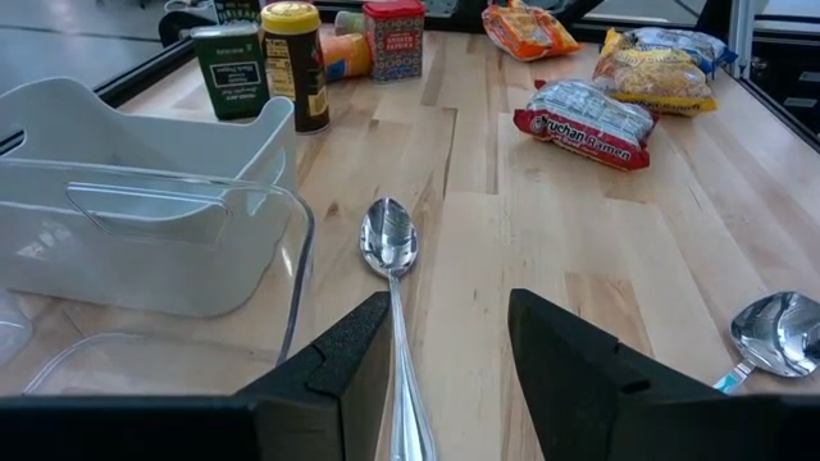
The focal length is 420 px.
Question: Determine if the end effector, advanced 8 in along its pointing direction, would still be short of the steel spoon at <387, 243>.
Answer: no

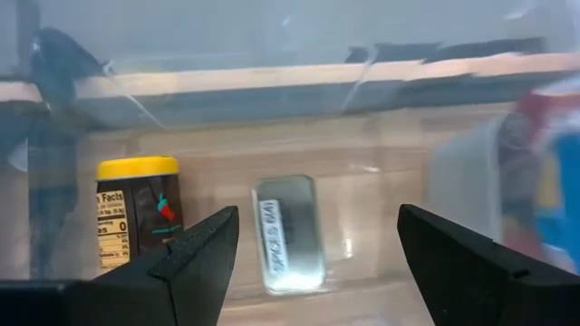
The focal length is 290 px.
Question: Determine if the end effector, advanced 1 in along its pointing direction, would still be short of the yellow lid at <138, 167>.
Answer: yes

